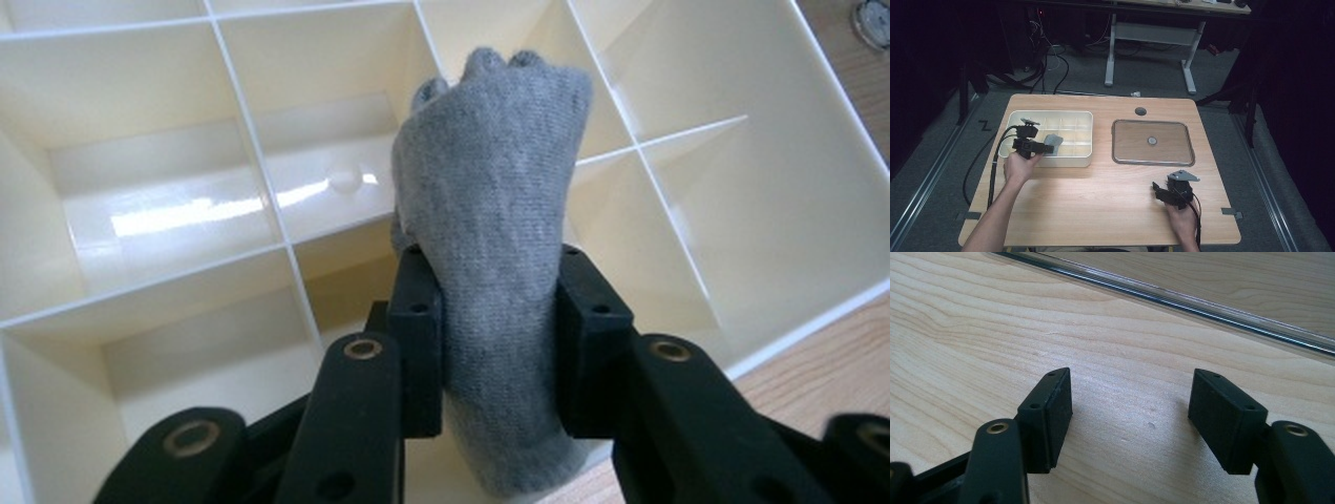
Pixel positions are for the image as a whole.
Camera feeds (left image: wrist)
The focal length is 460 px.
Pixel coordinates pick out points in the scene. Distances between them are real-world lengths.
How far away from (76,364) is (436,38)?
145 millimetres

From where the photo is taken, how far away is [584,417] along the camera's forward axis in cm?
7.8

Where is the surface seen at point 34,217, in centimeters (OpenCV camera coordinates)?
(-10.7, -0.9, 11.7)

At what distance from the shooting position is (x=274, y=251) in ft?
0.347

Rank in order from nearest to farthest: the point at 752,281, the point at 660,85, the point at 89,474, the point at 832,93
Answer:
1. the point at 89,474
2. the point at 832,93
3. the point at 752,281
4. the point at 660,85

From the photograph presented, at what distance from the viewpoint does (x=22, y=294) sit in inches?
3.92

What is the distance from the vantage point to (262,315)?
0.479 ft

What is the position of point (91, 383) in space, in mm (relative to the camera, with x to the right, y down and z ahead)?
(-93, 34, 119)

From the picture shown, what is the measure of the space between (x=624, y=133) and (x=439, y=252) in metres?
0.099

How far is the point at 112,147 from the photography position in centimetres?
14.4

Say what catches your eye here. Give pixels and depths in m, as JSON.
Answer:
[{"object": "cream divided box", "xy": [158, 222], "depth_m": 0.143}, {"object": "grey knitted cloth roll", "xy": [494, 241], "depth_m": 0.080}]

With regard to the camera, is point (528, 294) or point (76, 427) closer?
point (528, 294)

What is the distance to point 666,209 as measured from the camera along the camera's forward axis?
146 mm

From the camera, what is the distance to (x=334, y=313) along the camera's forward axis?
153 mm

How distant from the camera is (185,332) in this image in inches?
5.43

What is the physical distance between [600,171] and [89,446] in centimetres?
16.6

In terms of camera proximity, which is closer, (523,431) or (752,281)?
(523,431)

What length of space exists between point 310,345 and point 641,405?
0.363ft
